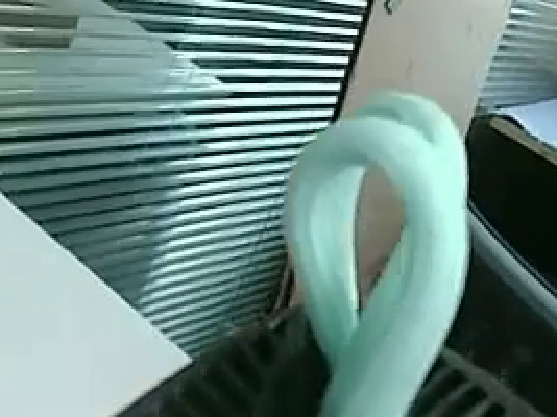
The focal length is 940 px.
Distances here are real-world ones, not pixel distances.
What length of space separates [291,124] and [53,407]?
0.68 metres

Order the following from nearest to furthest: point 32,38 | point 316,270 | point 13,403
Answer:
point 316,270
point 13,403
point 32,38

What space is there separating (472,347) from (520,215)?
1.01 meters

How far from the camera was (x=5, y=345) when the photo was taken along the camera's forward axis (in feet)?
2.27

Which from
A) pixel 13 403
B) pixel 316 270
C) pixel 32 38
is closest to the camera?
pixel 316 270

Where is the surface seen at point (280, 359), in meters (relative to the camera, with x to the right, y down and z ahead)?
(0.000, 0.019, 0.121)

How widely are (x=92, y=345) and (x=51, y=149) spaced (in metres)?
0.36

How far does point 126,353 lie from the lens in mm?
722

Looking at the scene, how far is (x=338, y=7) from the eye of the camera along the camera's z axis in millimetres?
1199

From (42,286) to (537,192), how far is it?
1096 millimetres

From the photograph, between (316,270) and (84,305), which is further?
(84,305)

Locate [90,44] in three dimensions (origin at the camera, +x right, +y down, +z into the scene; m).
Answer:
(-0.189, -0.166, 0.977)

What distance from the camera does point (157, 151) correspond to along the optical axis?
3.711 feet

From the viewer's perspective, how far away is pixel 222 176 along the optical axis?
1.23 m

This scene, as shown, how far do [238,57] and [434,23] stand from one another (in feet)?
1.05

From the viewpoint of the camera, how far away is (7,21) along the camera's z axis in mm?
897

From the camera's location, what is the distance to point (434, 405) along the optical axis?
0.11 meters

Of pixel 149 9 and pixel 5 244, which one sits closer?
pixel 5 244

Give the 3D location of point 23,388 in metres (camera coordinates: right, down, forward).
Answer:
(-0.168, 0.120, 0.660)

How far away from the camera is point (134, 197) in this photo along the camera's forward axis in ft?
3.76

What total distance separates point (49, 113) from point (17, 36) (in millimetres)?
102

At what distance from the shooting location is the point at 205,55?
42.99 inches
